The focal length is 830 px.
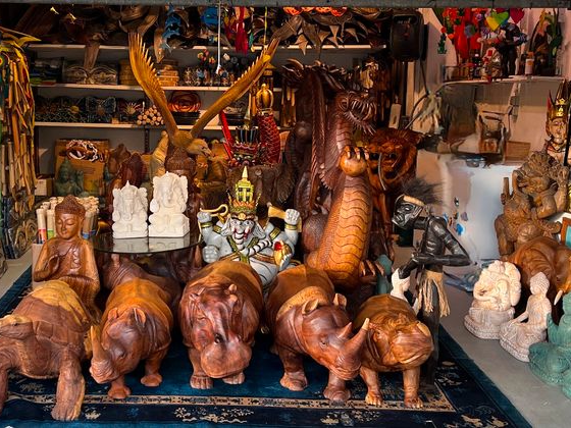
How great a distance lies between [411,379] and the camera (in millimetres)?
4035

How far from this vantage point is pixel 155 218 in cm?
529

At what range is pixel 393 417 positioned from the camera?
3871 mm

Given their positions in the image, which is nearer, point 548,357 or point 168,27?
point 548,357

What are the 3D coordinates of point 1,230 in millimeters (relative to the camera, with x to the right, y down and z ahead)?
(-2363, 140, 6772)

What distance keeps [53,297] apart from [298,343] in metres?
1.19

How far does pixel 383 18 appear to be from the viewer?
8966 millimetres

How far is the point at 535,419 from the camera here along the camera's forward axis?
399 centimetres

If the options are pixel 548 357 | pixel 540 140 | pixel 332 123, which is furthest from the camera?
pixel 540 140

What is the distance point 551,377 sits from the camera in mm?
4430

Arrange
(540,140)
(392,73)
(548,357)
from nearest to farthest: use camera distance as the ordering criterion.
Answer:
(548,357)
(540,140)
(392,73)

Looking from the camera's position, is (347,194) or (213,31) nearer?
(347,194)

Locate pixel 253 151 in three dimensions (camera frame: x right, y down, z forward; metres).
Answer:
(-0.27, -0.52, 6.90)

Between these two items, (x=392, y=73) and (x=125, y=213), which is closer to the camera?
(x=125, y=213)

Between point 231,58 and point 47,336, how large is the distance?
601 centimetres

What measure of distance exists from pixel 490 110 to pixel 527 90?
0.86 meters

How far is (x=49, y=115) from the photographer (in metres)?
9.05

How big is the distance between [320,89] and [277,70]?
294 cm

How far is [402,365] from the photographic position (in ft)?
12.9

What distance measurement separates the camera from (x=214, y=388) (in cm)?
409

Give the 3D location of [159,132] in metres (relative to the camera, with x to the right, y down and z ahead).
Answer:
(-1.47, -0.95, 9.67)

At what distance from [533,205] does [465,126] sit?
308cm

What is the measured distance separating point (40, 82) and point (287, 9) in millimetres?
2999
